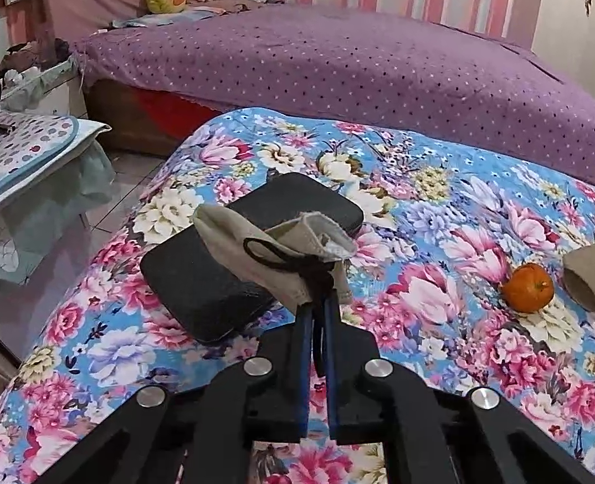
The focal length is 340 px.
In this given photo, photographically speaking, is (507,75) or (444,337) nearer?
(444,337)

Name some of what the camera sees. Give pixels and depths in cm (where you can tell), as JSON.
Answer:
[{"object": "black flat case", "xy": [218, 291], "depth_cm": 19.7}, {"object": "padded stool", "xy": [1, 175]}, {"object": "crumpled beige rag", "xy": [276, 239], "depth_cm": 12.7}]

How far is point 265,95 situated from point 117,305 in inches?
32.73

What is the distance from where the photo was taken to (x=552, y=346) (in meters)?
0.180

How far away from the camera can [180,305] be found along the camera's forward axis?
0.189m

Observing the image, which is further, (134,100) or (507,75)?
(134,100)

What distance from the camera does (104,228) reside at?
3.157ft

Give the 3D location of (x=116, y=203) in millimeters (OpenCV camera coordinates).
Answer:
(-626, -121, 1057)

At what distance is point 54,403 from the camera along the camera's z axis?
0.139m

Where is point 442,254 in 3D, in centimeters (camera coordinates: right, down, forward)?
(10.8, 1.0, 24.1)

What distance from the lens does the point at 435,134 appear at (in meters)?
0.839

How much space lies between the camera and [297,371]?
0.081 metres

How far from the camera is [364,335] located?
9.4cm

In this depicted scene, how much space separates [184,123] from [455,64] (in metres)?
0.877

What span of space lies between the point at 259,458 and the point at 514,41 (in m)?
2.812

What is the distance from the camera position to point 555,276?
22.4 cm

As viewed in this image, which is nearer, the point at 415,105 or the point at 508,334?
the point at 508,334

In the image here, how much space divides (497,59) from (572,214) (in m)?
1.116
